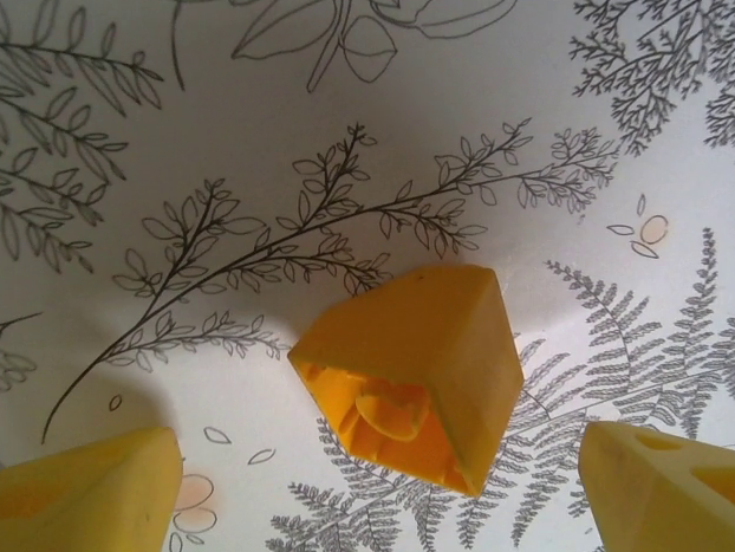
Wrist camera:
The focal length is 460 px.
Comparing the spot at [643, 341] and the spot at [292, 248], the smaller distance from the camera belongs to the spot at [292, 248].
The distance from the camera to the spot at [190, 179] is three inches.
From the lens, the spot at [86, 46] is about three inches away.
The estimated distance from the spot at [292, 248] to the spot at [641, 323] is four inches.
